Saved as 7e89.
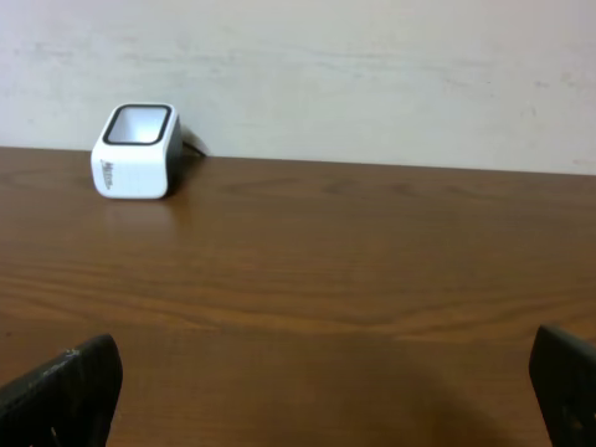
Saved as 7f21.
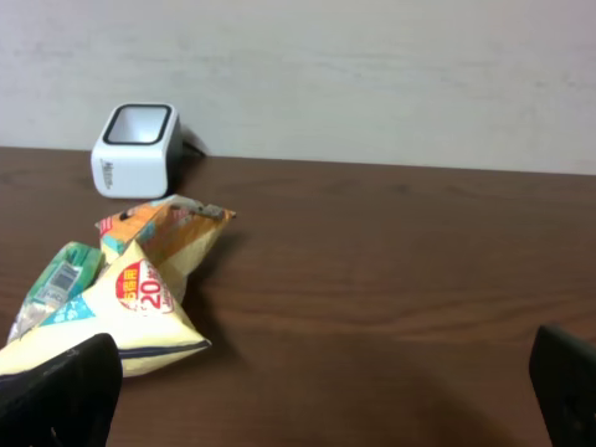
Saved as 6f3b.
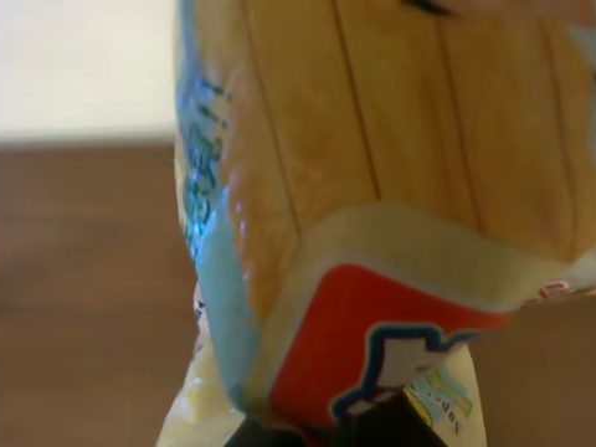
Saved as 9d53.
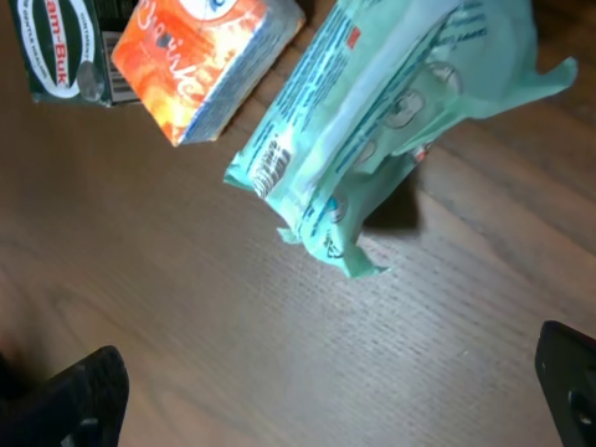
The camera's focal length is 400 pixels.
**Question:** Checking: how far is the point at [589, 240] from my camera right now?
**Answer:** 5.0 inches

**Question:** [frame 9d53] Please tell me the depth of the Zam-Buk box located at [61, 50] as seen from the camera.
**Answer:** 7.6 inches

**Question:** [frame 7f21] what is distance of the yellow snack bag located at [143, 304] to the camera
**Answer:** 9.3 inches

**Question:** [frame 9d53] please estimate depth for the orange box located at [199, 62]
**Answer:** 5.8 inches

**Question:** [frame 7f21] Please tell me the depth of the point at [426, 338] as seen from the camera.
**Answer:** 12.2 inches

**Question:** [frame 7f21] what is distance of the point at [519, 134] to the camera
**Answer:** 22.0 inches

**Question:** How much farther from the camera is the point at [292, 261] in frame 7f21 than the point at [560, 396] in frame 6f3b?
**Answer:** 5.8 inches

